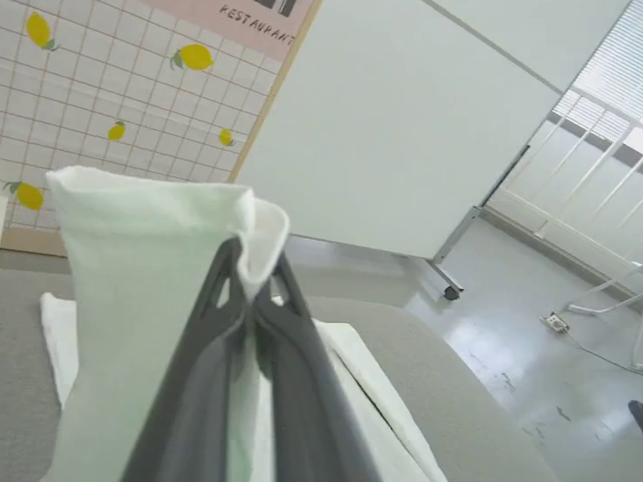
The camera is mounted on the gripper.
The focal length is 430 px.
What depth would a depth sensor at the camera report for the spot at (509,292) in meters? Just the number.
Answer: 2.49
Which is nearer to the camera, would you say: the spot at (518,320) or the spot at (331,90)?
Answer: spot at (331,90)
Need depth of the spot at (636,107) from the camera. Report lengths in meters. Just the number.
Answer: 3.34
For this photo, is the spot at (509,298) or the spot at (507,370) closer to the camera?
Answer: spot at (507,370)
How far is the spot at (349,25) from me, looking through this camera in meters? Just the number.
Answer: 1.11
How much distance lies between the spot at (349,25) and the spot at (509,298), point to point in meters? Just the number.
Answer: 1.76
Length of the straight line joining the spot at (331,90) and the spot at (636,107) in meters? Just the number.
Answer: 3.06
